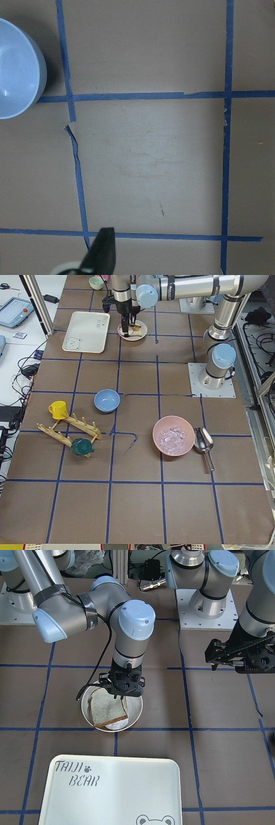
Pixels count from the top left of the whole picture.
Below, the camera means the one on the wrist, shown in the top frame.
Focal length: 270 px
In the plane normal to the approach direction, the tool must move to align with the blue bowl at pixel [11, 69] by 25.8 cm to the left and 13.4 cm up.
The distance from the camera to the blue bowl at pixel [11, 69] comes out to 39.9 cm.
